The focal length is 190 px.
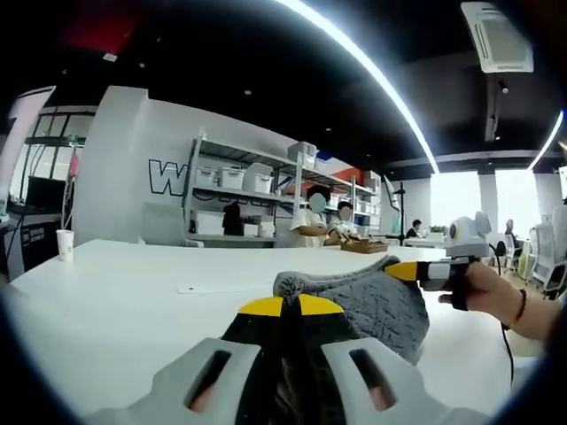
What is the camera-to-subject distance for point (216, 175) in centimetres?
220.1

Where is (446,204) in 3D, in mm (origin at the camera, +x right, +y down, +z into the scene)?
(4650, -207, 3952)

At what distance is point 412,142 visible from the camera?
3383 millimetres

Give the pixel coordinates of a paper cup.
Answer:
[66, 243]

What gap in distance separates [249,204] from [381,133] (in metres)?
2.94

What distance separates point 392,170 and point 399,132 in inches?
88.97

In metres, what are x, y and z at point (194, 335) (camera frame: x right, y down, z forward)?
(-0.132, 0.177, 0.202)

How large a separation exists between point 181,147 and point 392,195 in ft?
9.27

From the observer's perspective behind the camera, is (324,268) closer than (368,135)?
Yes

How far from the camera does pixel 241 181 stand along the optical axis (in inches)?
85.67

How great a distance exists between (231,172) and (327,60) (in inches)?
71.70

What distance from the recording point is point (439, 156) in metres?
3.58

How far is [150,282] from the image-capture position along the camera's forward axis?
0.34 meters

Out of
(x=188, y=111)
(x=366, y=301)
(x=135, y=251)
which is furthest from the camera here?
(x=188, y=111)

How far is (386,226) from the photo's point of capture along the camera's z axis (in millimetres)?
5246

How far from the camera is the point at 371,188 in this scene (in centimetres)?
462.1

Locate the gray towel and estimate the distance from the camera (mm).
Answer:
[376,301], 169 mm

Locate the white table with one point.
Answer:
[115, 292]

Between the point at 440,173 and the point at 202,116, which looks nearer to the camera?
the point at 202,116

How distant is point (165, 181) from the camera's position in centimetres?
214.5
